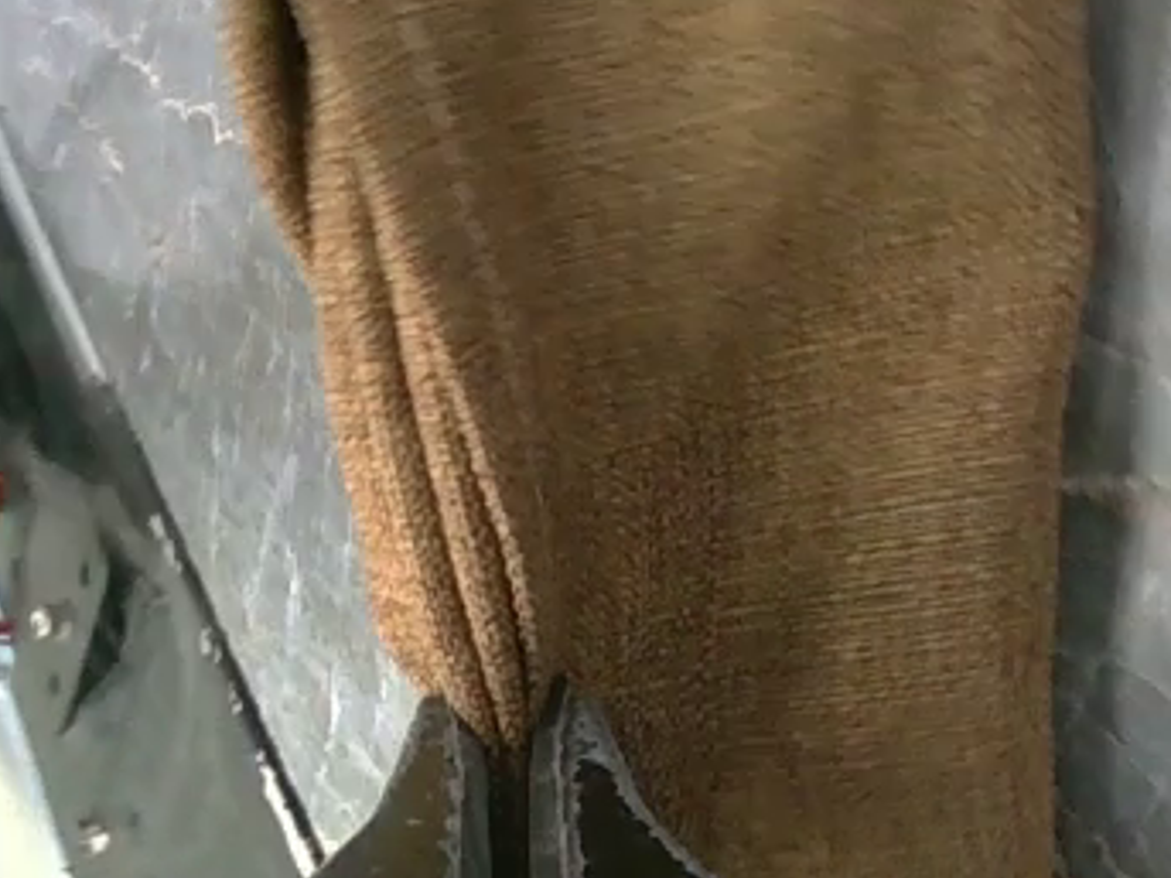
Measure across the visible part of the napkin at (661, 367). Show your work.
True span ≈ 6.9 cm
Edge pixels: (326, 367), (1066, 367)
Span in pixels = 1066 - 326 = 740 px
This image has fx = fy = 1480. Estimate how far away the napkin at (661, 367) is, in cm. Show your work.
Distance = focal length · true span / span in pixels = 1480 · 6.9 / 740 = 13.8 cm
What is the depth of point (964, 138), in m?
0.135
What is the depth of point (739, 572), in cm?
14.0
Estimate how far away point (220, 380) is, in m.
0.305
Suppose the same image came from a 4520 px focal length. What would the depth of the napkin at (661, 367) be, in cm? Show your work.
Distance = focal length · true span / span in pixels = 4520 · 6.9 / 740 = 42.1 cm
